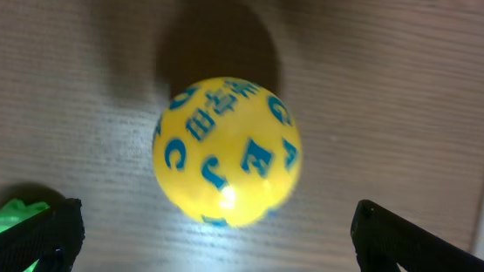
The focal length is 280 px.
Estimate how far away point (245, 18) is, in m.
0.144
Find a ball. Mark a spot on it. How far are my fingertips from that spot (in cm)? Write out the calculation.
Where the fingertips would meet: at (211, 216), depth ≈ 9.5 cm
Ball: at (226, 144), depth ≈ 9.8 cm
Ahead = object depth - fingertip depth = 9.8 - 9.5 = 0.3 cm
Right of the fingertips ≈ 0.5 cm
Down from the fingertips ≈ -2.4 cm
Total distance = √(ahead² + right² + down²) = √(0.3² + 0.5² + (-2.4)²) = 2.5 cm
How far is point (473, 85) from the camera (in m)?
0.166
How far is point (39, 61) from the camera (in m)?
0.142
